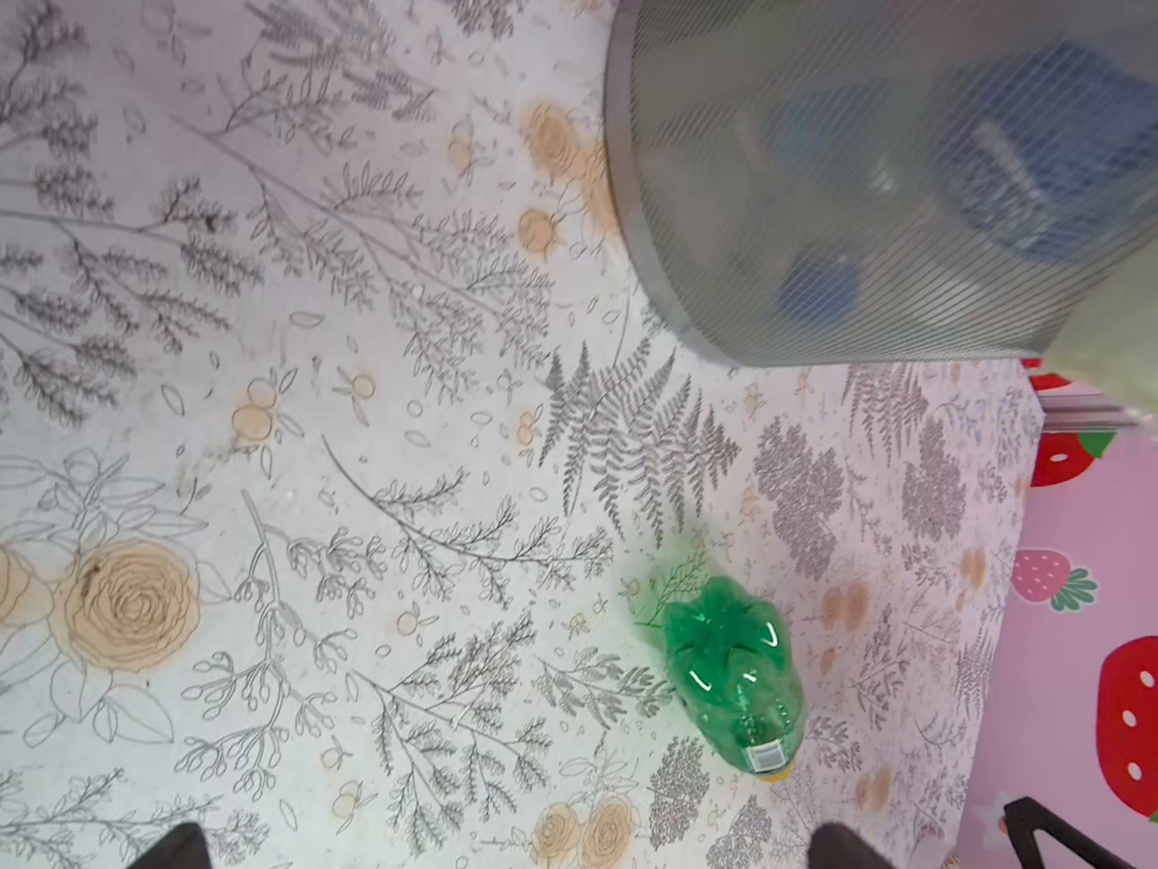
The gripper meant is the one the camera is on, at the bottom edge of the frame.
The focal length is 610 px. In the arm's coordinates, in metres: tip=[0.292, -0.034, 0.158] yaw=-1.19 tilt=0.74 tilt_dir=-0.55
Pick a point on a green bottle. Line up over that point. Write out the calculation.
Green bottle: pixel (729, 673)
Going straight down, the gripper lands at: (252, 644)
Offset right in the picture ≈ 0.199 m
Offset up in the picture ≈ -0.033 m
Picture right, in the arm's axes = (cos(yaw), sin(yaw)) = (cos(-1.19), sin(-1.19)) = (0.372, -0.928)
Picture up, in the arm's axes = (-sin(yaw), cos(yaw)) = (0.928, 0.372)
Move = offset right × picture right + offset up × picture up = 0.199 × (0.372, -0.928) + (-0.033) × (0.928, 0.372) = (0.043, -0.197) m
New position = tip + move = (0.292, -0.034) + (0.043, -0.197) = (0.335, -0.231) m
Length of the move = √(0.043² + (-0.197)²) = 0.202 m
Lined up before moving (within 0.02 m)? 0.202 ≥ 0.02, so no
